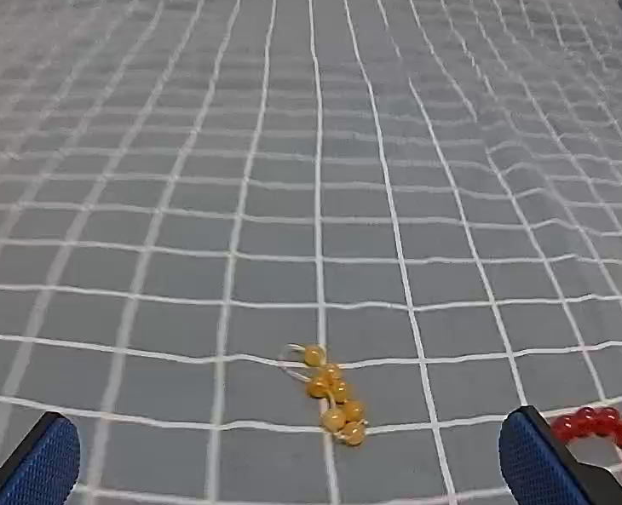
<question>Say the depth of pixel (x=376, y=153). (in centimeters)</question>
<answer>around 40.6 cm</answer>
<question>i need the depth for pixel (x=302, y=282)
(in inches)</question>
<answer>around 11.4 in</answer>
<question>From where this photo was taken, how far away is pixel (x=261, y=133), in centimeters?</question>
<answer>around 41.4 cm</answer>
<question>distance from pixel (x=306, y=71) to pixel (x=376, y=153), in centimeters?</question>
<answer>around 16.0 cm</answer>
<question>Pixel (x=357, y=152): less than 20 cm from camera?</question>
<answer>no</answer>
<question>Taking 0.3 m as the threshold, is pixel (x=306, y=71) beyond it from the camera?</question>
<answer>yes</answer>
